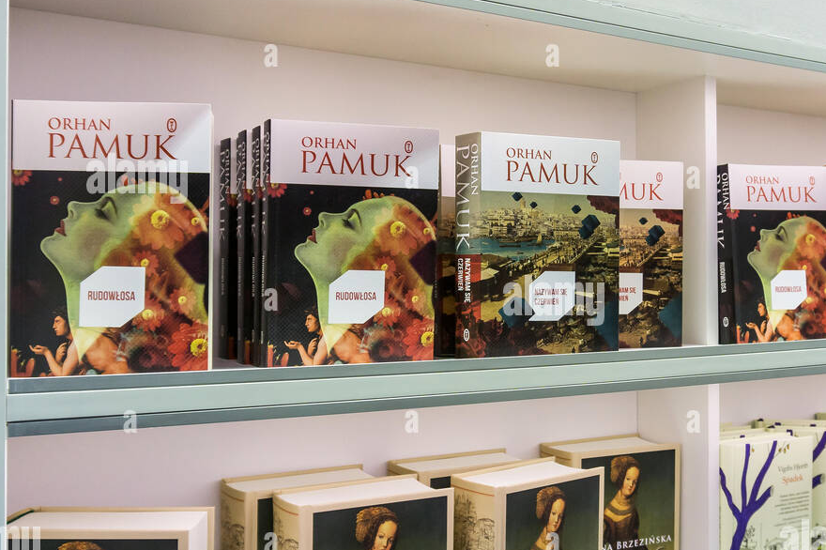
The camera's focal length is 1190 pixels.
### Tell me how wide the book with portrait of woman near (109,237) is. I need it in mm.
Approximately 157 mm.

